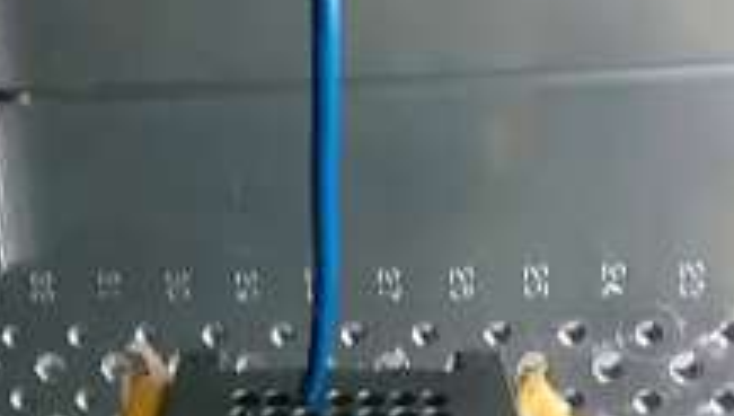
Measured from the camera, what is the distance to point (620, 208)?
27.0 cm

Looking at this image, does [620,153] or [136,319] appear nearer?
[620,153]

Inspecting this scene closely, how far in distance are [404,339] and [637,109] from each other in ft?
0.28

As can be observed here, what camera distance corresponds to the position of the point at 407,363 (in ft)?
0.94

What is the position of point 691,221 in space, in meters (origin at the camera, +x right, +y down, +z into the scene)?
(0.084, 0.004, 0.270)

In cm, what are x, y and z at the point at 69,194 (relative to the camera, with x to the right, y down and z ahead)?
(-8.3, -0.4, 28.1)

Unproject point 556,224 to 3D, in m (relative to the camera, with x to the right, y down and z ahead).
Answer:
(0.050, 0.005, 0.273)

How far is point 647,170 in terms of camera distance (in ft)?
0.88

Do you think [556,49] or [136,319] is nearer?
[556,49]

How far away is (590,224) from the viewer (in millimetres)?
272

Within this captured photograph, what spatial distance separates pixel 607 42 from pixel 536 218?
0.05m

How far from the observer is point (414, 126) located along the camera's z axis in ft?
0.89

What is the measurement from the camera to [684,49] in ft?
0.85

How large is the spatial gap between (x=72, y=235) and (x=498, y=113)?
12.2 cm

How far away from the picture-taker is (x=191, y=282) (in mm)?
284

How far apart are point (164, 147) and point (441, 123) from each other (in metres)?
0.07

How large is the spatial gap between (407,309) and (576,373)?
50 millimetres

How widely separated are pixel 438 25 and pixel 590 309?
8.6 centimetres

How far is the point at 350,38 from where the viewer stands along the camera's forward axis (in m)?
0.27

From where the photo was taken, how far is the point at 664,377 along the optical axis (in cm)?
27.9

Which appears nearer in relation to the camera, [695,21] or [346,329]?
[695,21]
